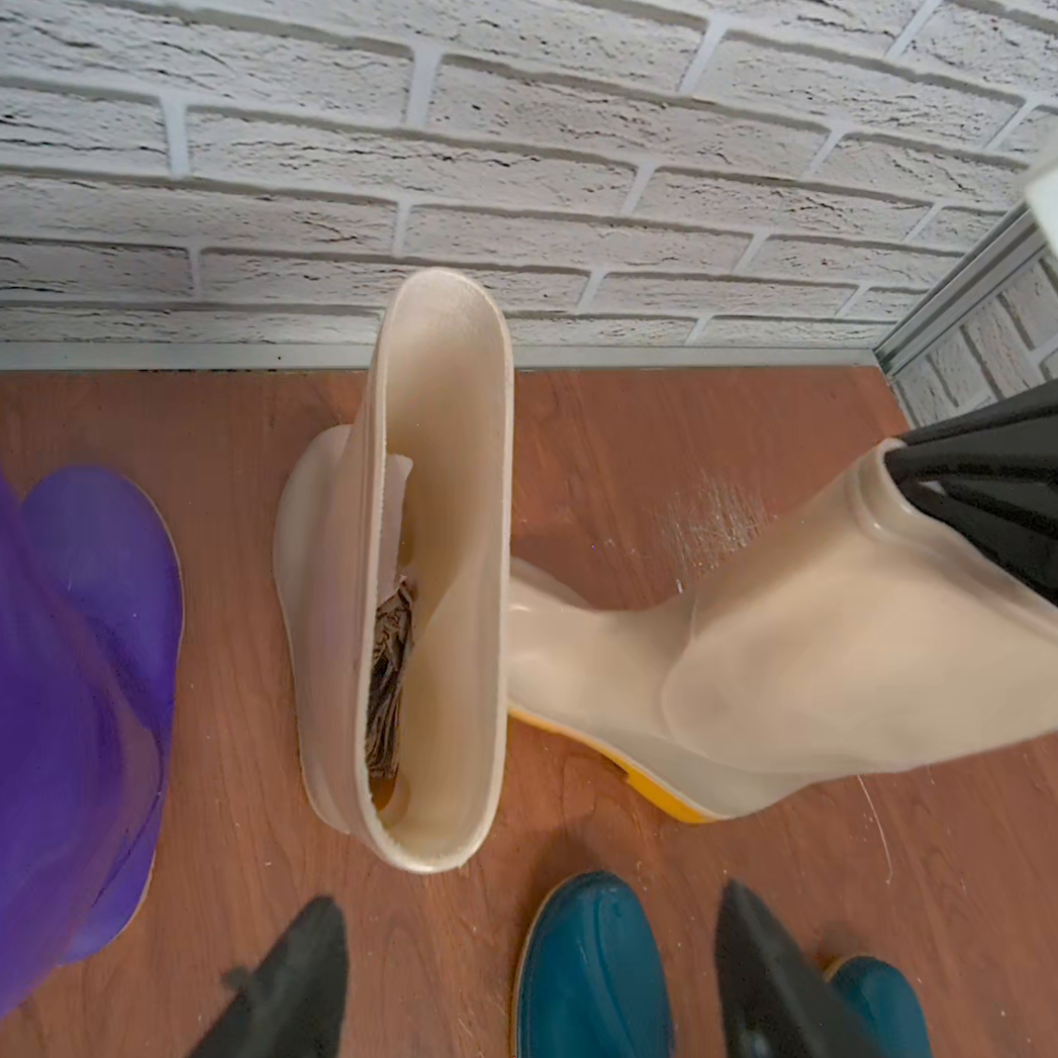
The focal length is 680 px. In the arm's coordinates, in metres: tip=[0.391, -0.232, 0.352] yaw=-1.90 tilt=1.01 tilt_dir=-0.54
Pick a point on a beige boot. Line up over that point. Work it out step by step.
Beige boot: pixel (859, 652)
Where the gripper would land: (339, 925)
Gap right in the image ≈ 0.171 m
Gap up in the image ≈ 0.088 m
Image right, in the arm's axes = (cos(yaw), sin(yaw)) = (cos(-1.90), sin(-1.90)) = (-0.323, -0.946)
Image up, in the arm's axes = (-sin(yaw), cos(yaw)) = (0.946, -0.323)
Move = gap right × image right + gap up × image up = 0.171 × (-0.323, -0.946) + 0.088 × (0.946, -0.323) = (0.028, -0.190) m
New position = tip + move = (0.391, -0.232) + (0.028, -0.190) = (0.419, -0.422) m
Distance to move = √(0.028² + (-0.190)²) = 0.192 m
Lined up already (within 0.02 m)? 0.192 ≥ 0.02, so no
